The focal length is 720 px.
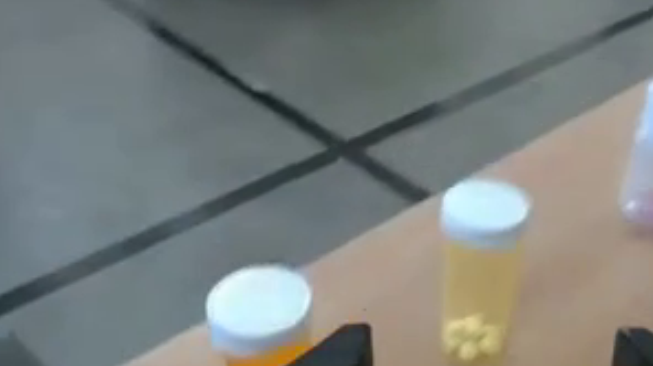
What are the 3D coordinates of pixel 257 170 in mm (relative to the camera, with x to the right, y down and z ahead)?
(-197, -33, 2208)

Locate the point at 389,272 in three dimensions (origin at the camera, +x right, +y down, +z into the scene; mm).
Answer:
(26, 36, 287)

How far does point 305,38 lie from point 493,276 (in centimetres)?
285.6

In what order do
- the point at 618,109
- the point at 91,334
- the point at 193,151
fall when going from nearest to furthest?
the point at 618,109, the point at 91,334, the point at 193,151

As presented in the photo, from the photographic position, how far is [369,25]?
10.191ft

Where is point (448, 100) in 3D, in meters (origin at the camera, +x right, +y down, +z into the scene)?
(0.440, -0.293, 2.532)

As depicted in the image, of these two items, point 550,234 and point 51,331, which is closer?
point 550,234

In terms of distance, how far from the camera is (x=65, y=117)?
252.9 centimetres

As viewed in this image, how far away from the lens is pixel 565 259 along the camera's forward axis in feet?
0.941

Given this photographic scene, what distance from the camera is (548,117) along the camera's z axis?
2.401m

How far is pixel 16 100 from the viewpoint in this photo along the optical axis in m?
2.643

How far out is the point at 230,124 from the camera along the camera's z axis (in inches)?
96.42

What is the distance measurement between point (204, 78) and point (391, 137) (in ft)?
2.632

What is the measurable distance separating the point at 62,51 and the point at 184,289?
61.09 inches

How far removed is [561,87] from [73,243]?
1720 mm

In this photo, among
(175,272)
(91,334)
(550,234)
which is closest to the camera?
(550,234)

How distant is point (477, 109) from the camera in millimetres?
2480

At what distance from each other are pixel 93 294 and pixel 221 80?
1.141 meters

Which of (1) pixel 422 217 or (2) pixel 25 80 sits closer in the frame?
(1) pixel 422 217

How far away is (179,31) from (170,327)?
5.661ft

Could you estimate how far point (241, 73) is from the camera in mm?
2767

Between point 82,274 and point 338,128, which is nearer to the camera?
point 82,274

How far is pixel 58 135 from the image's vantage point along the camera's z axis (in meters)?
2.433
